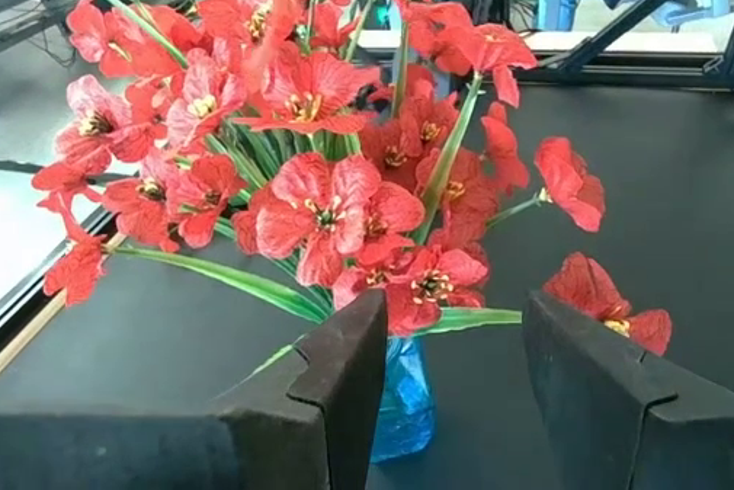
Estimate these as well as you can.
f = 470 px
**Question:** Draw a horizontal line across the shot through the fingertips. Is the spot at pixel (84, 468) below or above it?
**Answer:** below

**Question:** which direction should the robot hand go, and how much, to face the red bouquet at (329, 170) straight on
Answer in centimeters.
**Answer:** left: 3.3 cm and up: 2.9 cm

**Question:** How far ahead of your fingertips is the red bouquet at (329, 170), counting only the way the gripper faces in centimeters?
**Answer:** 2.1 cm

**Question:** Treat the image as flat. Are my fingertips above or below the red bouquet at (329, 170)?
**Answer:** below

